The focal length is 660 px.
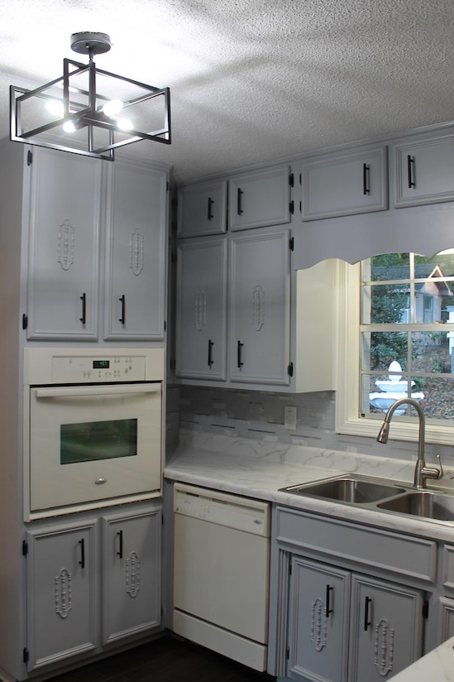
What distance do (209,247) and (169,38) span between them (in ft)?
5.59

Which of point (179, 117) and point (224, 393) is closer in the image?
point (179, 117)

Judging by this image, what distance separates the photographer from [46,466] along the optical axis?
9.92 feet

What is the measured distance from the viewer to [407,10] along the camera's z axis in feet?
6.11

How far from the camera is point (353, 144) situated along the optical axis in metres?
3.05

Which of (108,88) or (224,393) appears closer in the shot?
(108,88)

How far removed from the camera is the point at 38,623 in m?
2.99

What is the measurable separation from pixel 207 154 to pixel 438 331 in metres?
1.43

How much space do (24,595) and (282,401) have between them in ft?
5.38

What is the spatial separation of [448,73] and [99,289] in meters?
1.81

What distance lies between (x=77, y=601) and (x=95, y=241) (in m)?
1.71

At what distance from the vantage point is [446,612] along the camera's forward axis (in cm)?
237

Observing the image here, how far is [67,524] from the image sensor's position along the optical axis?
3.09 meters

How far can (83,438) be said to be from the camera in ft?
10.4

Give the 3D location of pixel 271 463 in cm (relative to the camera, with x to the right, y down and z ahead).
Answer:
(25, 67, 367)

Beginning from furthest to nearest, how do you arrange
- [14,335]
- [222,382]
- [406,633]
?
[222,382], [14,335], [406,633]

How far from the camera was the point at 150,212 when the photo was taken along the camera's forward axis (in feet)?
11.3

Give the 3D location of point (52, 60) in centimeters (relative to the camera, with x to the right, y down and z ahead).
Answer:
(-59, -95, 226)

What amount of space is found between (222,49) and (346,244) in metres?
1.23

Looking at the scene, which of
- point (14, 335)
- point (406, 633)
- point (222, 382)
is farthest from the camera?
point (222, 382)

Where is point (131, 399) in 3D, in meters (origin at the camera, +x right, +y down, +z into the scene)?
(-0.48, 0.29, 3.35)

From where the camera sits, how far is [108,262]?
3267 millimetres

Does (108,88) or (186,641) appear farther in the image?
(186,641)
